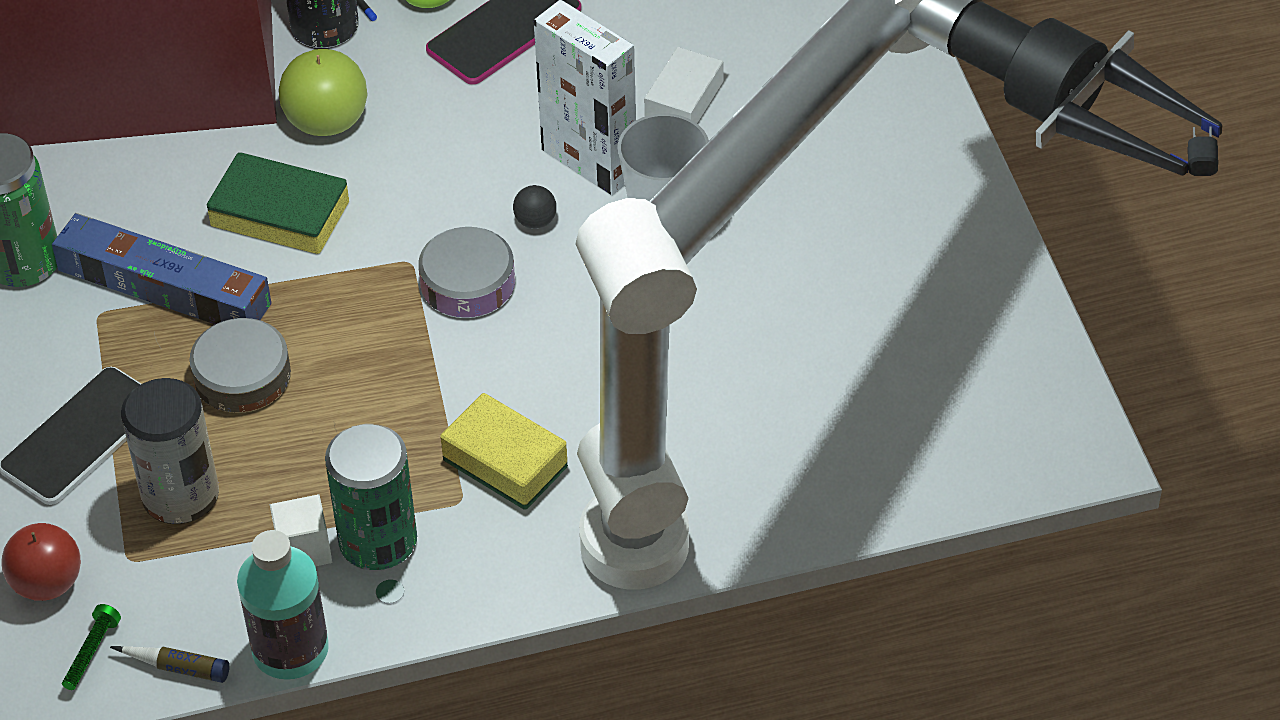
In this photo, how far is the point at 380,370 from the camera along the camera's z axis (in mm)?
2642

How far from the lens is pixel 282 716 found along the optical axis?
130.73 inches

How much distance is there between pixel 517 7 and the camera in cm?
291.7

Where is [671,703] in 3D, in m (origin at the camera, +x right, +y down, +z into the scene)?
(0.035, 0.379, 3.322)

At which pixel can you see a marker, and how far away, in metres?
(180, 662), 2.431 metres

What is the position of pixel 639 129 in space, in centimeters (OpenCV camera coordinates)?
(0.0, -20.6, 269.2)

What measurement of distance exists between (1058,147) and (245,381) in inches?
61.20

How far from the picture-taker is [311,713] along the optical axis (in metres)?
3.322

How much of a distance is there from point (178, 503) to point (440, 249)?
1.136ft

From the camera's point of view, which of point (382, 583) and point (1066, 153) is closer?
point (382, 583)

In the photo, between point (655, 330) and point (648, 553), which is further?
point (648, 553)

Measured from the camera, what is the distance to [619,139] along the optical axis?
2.673m

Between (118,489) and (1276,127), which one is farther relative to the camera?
(1276,127)

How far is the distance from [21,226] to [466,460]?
456 millimetres

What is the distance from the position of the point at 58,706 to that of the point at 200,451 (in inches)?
9.33

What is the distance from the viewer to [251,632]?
2.406 metres

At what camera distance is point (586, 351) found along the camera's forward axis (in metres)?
2.652

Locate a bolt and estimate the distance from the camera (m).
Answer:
(91, 643), 2.446 m

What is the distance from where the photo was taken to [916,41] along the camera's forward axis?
2516 mm
